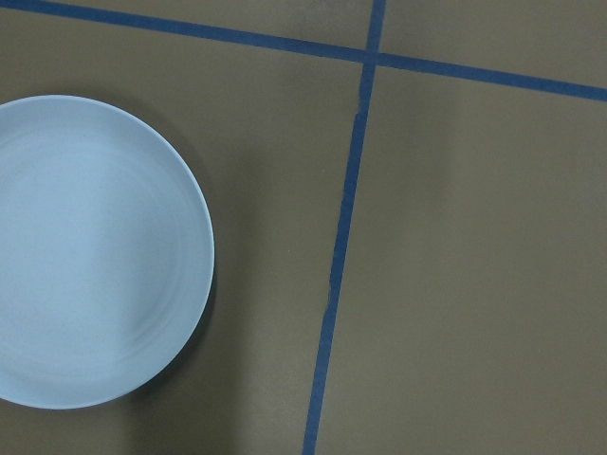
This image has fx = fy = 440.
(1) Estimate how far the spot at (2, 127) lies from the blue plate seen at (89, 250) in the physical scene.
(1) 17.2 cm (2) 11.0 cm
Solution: (2)
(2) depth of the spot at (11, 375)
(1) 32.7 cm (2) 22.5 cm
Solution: (1)
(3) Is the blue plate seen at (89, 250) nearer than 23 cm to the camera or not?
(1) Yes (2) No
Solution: (2)
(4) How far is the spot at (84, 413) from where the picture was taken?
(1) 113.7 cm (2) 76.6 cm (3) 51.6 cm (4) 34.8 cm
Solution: (4)
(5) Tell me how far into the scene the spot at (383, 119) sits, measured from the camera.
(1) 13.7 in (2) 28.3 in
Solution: (1)
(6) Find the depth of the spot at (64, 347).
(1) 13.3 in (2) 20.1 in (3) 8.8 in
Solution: (1)
